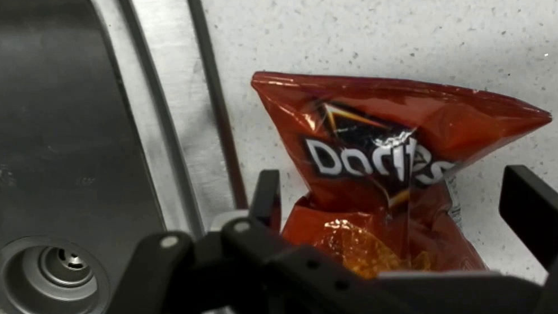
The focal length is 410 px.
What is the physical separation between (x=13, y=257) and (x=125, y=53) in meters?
0.32

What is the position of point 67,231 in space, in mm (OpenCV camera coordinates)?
(-196, 69, 405)

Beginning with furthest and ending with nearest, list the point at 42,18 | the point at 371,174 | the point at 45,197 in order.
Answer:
the point at 45,197
the point at 42,18
the point at 371,174

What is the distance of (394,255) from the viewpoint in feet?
0.63

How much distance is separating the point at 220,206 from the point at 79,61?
0.18m

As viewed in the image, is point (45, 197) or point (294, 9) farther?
point (45, 197)

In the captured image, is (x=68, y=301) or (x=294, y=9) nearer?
(x=294, y=9)

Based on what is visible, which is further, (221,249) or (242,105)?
(242,105)

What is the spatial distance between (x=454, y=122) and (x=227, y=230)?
117 mm

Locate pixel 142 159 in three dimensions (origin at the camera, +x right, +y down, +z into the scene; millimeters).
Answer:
(-77, 1, 243)

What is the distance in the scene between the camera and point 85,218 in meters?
0.40

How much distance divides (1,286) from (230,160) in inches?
13.30

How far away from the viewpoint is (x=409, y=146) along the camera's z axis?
179mm

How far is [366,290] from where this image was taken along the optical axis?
0.271 feet

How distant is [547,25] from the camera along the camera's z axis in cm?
21.3

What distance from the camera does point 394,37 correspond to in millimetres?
215

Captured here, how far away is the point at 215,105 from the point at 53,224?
10.23 inches

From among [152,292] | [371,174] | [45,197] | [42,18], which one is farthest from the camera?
[45,197]

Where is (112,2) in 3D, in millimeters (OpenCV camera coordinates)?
(-80, -75, 205)

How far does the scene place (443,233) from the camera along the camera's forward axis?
209mm

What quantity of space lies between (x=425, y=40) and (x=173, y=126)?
145 mm

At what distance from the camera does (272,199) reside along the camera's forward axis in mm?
135

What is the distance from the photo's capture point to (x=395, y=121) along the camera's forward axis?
0.18 metres
